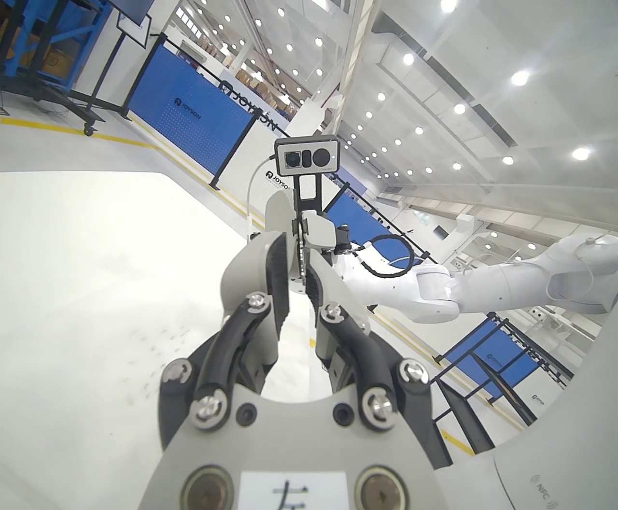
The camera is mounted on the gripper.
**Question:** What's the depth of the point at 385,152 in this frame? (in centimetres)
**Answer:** 647.5 centimetres.

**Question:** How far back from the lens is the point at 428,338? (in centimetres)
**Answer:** 400.6 centimetres.

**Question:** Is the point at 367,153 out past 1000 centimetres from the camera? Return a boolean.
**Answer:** False

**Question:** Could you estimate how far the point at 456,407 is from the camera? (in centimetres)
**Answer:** 168.7 centimetres.

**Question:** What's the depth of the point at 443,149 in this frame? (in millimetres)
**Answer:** 4858 millimetres.

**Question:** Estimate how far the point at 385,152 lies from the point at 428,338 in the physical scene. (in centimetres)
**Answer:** 505.0 centimetres.

